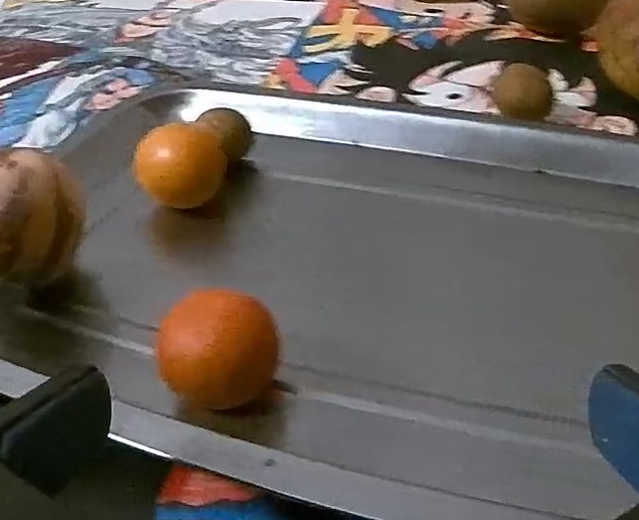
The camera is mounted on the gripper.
Question: Tell me how far into the scene the spot at pixel x=144, y=59 sits, measured from the camera. Write numbers in words.
Answer: Forty centimetres.

Question: Estimate the real-world distance between the spot at pixel x=395, y=487 and the spot at pixel x=291, y=214. Write numbers in words.
Answer: Fourteen centimetres.

Question: The spot at pixel x=610, y=29 — depth? Write numbers in words.
Answer: Thirty-four centimetres.

Question: i need the depth for the spot at pixel x=377, y=105
Write numbers in words.
Answer: Thirty-two centimetres.

Question: Can you tell how far the spot at pixel x=292, y=222 is from the camera? Write numbers in words.
Answer: Twenty-eight centimetres.

